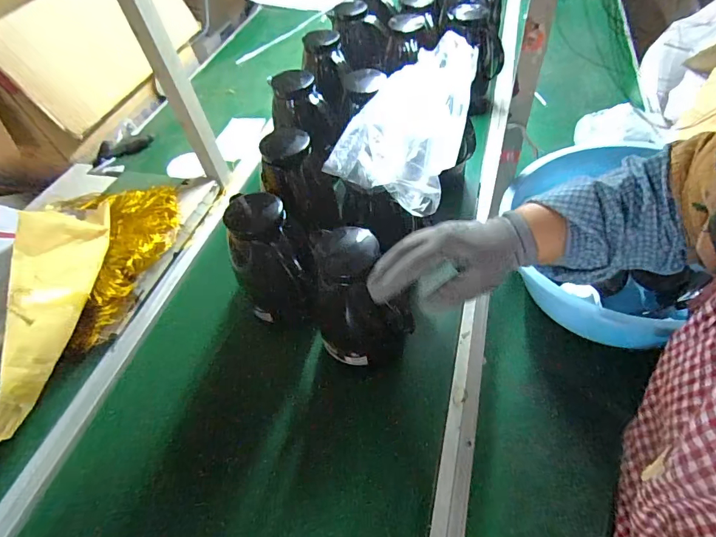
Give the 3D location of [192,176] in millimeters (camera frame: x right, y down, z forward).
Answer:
(-348, -196, 916)

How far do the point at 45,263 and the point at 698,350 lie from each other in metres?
0.80

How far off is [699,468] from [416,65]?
2.244 ft

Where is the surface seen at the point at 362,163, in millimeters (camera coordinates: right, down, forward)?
(9, -147, 582)

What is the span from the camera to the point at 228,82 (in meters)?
1.22

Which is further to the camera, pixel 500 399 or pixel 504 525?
pixel 500 399

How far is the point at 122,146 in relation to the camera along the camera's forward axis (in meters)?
1.04

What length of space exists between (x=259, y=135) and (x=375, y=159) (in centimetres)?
55.8

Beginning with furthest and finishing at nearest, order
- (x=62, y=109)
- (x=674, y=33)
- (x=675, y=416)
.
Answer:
1. (x=674, y=33)
2. (x=62, y=109)
3. (x=675, y=416)

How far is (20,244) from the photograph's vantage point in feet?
2.11

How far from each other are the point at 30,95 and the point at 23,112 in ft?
0.15

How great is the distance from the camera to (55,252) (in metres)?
0.67

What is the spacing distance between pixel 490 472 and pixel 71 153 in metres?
1.06

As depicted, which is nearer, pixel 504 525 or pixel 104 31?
pixel 504 525

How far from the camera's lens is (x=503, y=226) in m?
0.40

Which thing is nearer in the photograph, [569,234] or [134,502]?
[569,234]

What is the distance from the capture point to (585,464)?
50.7 centimetres

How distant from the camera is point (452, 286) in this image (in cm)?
37.7

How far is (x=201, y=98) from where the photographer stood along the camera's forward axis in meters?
1.16

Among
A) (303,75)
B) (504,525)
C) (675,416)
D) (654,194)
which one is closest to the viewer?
(675,416)

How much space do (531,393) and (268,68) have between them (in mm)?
1180

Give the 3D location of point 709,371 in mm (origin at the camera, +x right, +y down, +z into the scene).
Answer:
(243, 71, 266)

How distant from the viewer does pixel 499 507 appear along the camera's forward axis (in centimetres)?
49.9
